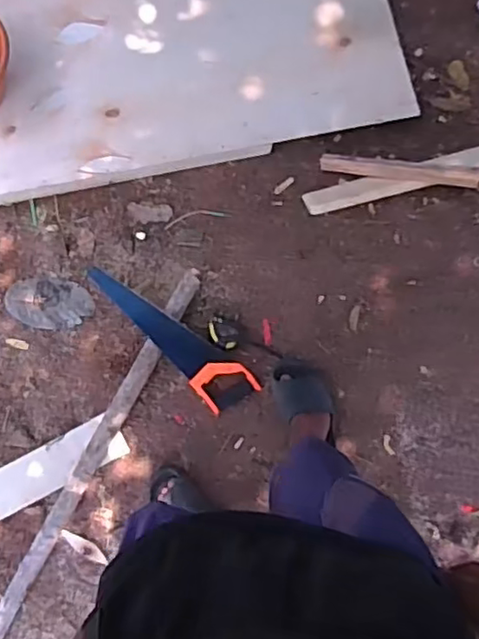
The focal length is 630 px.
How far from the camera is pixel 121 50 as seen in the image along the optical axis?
4.894 ft

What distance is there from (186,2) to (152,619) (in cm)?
141.8

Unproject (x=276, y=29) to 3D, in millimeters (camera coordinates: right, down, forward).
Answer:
(81, -684, 1526)

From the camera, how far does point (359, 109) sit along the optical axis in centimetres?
152.9

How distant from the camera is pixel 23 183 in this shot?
1420mm

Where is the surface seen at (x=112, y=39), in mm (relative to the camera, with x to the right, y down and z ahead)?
(-307, -663, 1489)

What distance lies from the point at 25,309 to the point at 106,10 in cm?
73.6

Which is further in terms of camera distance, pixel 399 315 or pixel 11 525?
pixel 399 315

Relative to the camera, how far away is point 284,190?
4.940 feet

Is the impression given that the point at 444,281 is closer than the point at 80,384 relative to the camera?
No

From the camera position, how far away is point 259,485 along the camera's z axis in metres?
1.380

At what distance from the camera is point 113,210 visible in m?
1.470

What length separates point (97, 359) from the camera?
139.7cm

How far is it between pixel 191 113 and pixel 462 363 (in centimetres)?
85.6

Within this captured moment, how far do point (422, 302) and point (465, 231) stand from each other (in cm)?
19.8

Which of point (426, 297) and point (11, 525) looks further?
point (426, 297)

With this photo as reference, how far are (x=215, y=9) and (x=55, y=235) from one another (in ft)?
2.147

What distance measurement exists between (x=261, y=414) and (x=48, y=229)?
651 mm

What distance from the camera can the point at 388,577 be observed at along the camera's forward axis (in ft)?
1.786

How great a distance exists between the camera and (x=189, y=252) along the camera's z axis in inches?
57.48

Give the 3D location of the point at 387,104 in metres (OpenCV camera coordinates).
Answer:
(0.338, -0.501, 1.532)
